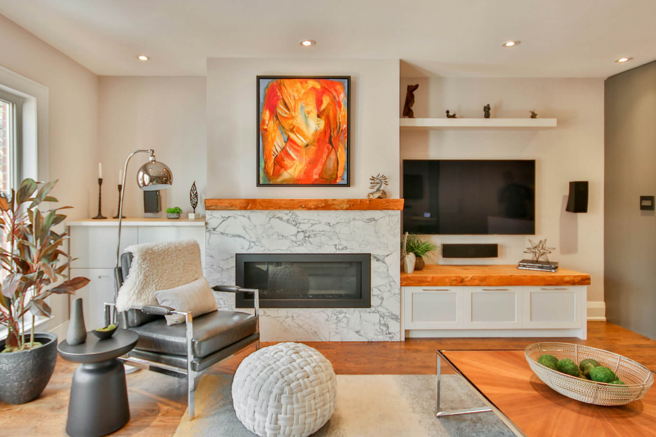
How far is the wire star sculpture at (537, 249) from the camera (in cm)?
401.2
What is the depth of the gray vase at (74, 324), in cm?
208.6
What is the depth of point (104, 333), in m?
2.145
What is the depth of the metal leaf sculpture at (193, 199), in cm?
385.4
